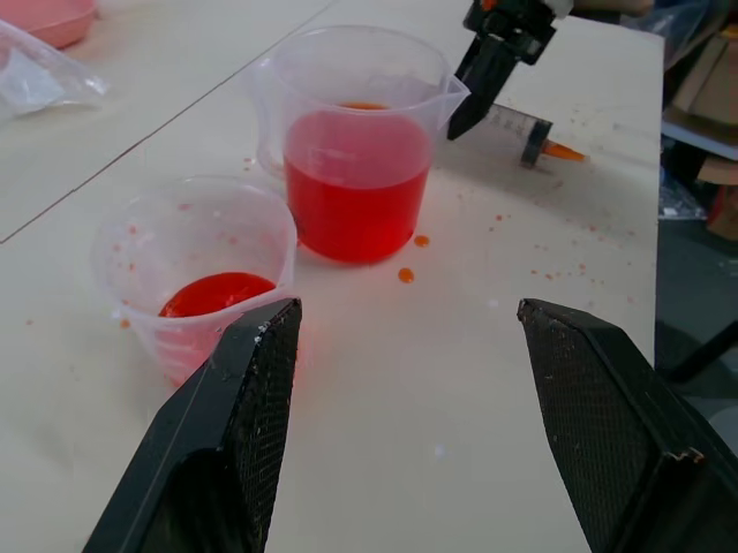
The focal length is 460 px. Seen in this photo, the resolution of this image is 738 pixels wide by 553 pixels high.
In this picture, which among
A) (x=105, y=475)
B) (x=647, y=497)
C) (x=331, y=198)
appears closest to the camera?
(x=647, y=497)

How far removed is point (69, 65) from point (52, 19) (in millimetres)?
131

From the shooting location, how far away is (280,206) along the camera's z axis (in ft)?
0.671

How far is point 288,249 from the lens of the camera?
7.81 inches

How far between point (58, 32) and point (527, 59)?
403 mm

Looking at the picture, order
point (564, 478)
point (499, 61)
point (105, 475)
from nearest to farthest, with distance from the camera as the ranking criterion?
point (564, 478) → point (105, 475) → point (499, 61)

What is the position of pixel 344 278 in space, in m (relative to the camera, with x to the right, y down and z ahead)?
(-0.015, 0.000, 0.282)

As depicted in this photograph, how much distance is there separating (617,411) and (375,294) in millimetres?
212

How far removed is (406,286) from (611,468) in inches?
8.50

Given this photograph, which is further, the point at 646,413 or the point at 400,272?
the point at 400,272

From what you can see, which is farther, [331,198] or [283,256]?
[331,198]

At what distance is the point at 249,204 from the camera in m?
0.212

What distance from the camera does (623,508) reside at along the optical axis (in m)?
0.065

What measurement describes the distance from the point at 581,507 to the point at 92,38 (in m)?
0.559

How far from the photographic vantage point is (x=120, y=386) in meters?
0.226

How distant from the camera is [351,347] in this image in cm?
25.2

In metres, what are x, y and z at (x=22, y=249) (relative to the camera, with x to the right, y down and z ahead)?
(-0.214, -0.018, 0.278)

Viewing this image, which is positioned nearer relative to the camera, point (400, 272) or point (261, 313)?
point (261, 313)

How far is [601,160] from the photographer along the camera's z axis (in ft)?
1.265

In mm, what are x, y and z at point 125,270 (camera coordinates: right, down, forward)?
(-109, -4, 203)

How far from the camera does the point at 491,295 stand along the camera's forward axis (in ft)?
0.924

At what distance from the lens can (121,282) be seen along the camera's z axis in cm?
19.9

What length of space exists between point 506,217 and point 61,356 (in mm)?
289
